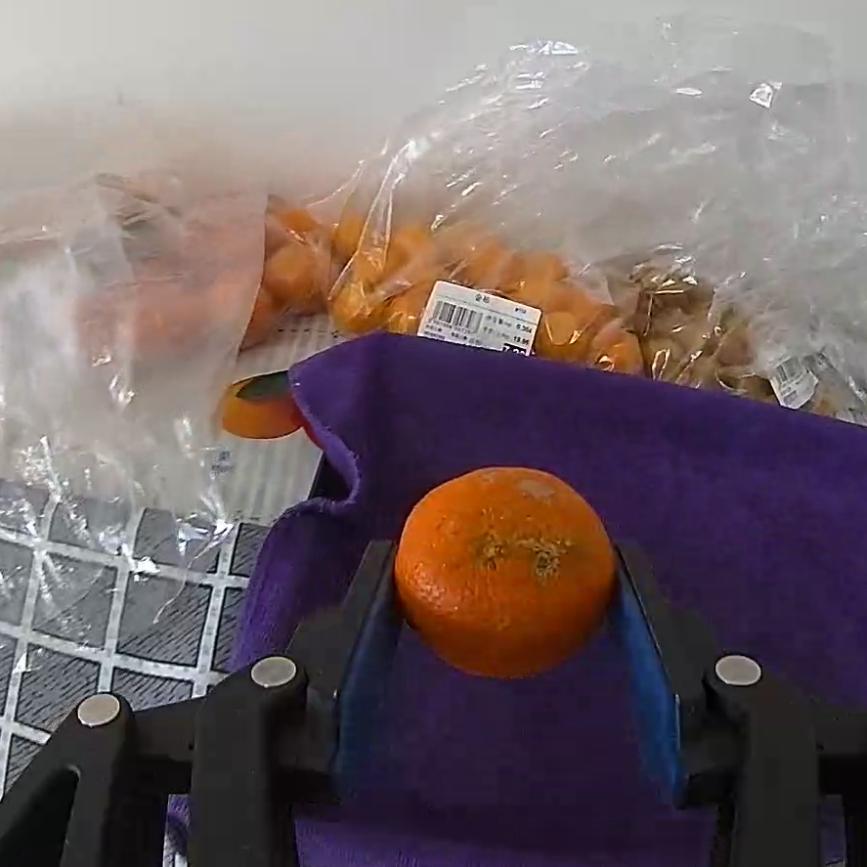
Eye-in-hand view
- With respect to the purple towel seen at (758,507), where is the orange mandarin seen at (504,545) in depth from the camera: farther or closer?
a) farther
b) closer
- b
- To get the purple towel seen at (758,507) over to the orange mandarin seen at (504,545), would it have to go right or left in the image?
a) right
b) left
- b
- Robot gripper fingers open to 10 centimetres: is the orange mandarin seen at (504,545) narrow enough to fit between them?
a) Yes
b) No
- a
